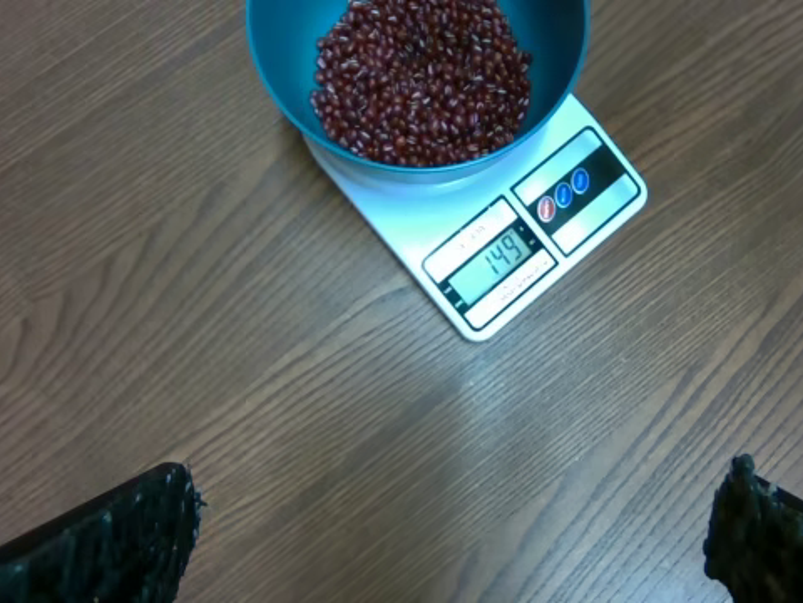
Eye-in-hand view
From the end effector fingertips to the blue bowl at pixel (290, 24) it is 28.6cm.
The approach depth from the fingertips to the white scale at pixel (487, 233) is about 24.9cm.
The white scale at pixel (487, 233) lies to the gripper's right.
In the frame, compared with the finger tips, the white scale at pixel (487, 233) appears higher.
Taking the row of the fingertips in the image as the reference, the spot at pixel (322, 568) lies below it.
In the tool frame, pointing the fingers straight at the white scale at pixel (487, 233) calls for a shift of 1.5cm right and 3.7cm down.
